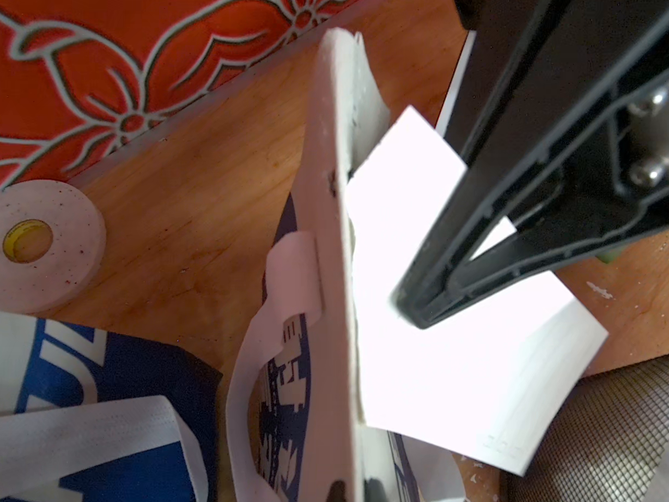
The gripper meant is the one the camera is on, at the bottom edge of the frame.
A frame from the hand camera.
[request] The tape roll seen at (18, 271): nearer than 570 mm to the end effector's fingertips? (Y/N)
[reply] Y
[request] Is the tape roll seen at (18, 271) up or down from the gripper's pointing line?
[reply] down
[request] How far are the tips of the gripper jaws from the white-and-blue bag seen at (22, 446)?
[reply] 12.2 cm
